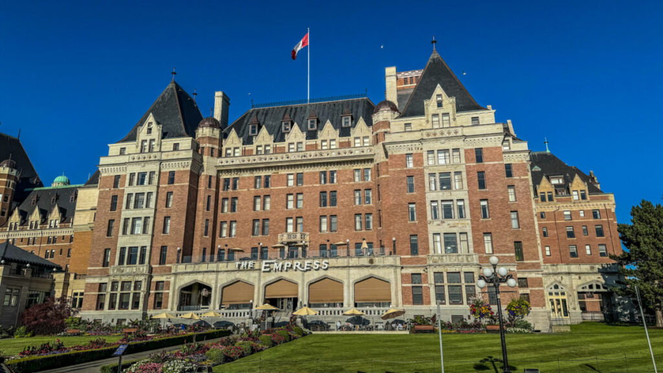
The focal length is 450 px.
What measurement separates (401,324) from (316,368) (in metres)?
20.6

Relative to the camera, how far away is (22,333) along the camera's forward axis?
1861 inches

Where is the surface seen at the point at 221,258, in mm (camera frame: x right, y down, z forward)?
(-13826, 9042, 55750)

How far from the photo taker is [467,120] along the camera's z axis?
5169 cm

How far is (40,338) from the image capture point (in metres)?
44.5

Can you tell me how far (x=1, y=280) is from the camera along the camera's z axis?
52.6m

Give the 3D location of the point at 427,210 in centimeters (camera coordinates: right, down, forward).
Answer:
(1047, 266, 4881)

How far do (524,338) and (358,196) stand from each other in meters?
27.5

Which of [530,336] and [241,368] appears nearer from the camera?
[241,368]

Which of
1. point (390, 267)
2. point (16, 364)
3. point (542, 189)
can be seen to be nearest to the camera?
point (16, 364)

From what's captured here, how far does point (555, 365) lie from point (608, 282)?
4482cm

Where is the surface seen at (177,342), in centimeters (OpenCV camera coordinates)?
(-1208, 1223, 3481)

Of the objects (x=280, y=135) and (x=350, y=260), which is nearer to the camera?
(x=350, y=260)

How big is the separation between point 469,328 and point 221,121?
4865 centimetres

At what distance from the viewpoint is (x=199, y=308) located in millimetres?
50938

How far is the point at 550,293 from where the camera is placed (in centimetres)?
6162

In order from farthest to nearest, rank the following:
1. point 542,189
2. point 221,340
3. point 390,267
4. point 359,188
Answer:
point 542,189 > point 359,188 > point 390,267 > point 221,340

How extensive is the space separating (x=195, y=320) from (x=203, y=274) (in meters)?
5.77

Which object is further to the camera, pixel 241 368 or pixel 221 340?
pixel 221 340

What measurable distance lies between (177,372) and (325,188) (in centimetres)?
3766

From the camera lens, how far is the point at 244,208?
59031 mm

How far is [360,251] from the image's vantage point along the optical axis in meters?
50.0

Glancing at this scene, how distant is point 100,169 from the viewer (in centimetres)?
5997
